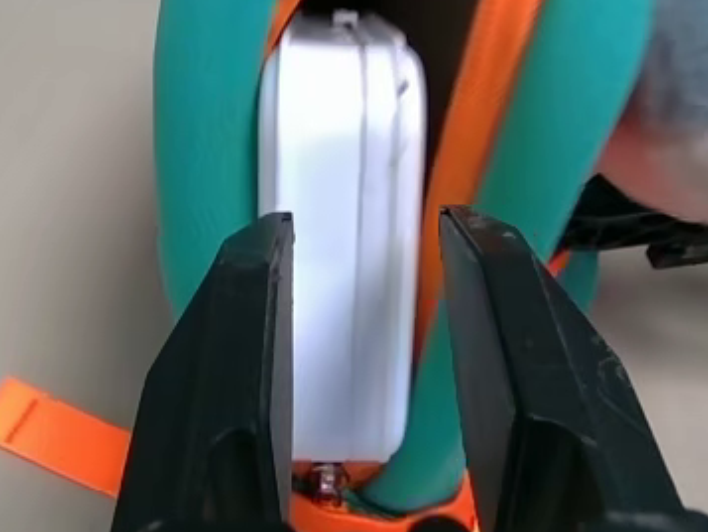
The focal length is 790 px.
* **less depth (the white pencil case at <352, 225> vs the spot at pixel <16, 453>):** The white pencil case at <352, 225>
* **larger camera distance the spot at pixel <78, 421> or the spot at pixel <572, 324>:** The spot at pixel <78, 421>
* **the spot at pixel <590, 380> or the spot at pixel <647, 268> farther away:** The spot at pixel <647, 268>
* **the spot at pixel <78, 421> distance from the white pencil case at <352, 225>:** 181 millimetres
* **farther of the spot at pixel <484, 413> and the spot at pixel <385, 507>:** The spot at pixel <385, 507>
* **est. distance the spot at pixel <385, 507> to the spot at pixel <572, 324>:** 121 millimetres
